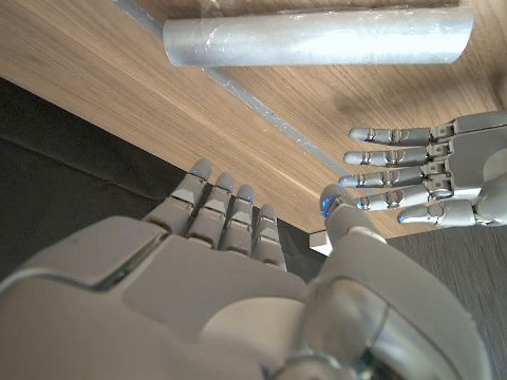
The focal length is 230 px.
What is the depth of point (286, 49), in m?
0.242
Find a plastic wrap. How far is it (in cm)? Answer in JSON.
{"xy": [405, 35], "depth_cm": 22.3}
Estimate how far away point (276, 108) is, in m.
0.362
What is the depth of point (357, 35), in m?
0.228
